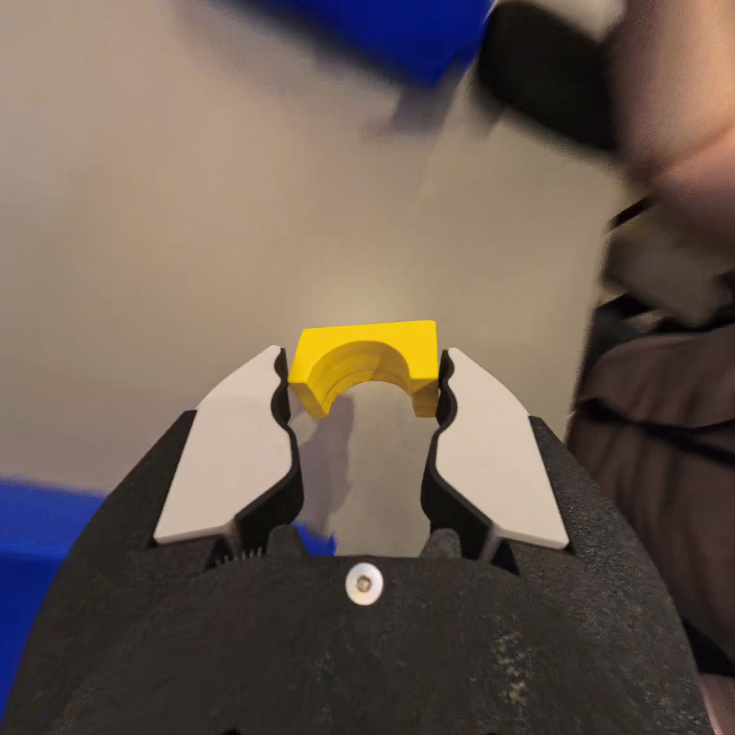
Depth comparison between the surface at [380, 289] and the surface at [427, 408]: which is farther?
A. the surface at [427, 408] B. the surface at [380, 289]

B

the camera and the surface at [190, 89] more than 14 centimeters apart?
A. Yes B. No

A

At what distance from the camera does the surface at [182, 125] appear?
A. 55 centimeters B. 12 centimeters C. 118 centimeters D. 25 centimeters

D

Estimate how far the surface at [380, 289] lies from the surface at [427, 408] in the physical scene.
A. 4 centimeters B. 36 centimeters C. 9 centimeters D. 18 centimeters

D

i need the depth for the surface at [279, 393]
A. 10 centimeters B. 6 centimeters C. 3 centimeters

A

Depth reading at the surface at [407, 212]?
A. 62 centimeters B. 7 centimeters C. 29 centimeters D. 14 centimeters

C

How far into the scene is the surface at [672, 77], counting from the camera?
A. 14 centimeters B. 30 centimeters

B

